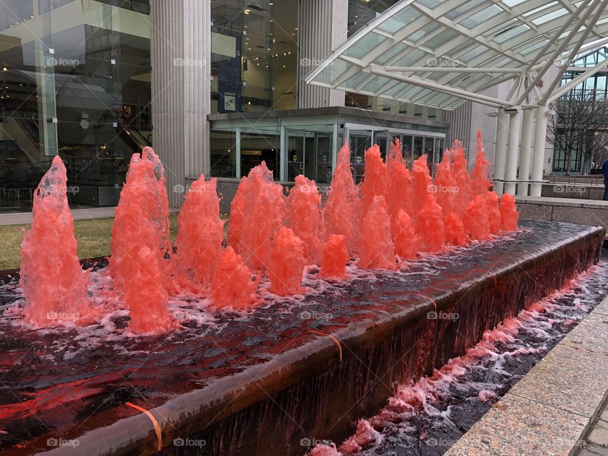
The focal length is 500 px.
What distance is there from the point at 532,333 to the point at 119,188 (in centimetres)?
1489

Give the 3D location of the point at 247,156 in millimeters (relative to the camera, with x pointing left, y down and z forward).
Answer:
(1926, -2421, 16844)

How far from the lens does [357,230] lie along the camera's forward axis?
671cm

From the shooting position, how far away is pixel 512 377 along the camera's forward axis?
454 cm

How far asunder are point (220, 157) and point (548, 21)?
1098 centimetres

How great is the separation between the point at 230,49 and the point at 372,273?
54.1 feet

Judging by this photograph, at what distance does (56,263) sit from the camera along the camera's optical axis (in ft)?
13.1

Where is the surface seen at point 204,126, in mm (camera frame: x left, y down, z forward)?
(3374, -3460, 16875)

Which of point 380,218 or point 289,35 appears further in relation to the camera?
point 289,35

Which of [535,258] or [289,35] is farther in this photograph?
[289,35]

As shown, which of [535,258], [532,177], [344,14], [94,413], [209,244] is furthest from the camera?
[344,14]

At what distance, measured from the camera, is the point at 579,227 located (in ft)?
31.0

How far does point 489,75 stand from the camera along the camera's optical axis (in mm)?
18734

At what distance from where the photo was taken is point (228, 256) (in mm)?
4125

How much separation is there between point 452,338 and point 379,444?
1628 millimetres

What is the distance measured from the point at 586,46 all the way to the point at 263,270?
15.3m

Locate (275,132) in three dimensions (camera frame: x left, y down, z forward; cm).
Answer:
(92, -314, 1623)

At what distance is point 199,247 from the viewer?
16.5 feet

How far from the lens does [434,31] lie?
13344 millimetres

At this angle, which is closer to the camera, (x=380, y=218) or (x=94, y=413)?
(x=94, y=413)

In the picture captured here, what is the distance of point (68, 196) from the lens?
16.6 m

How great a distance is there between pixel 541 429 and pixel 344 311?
1565 millimetres

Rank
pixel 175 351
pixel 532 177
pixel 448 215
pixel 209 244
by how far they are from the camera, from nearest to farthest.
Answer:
pixel 175 351 → pixel 209 244 → pixel 448 215 → pixel 532 177
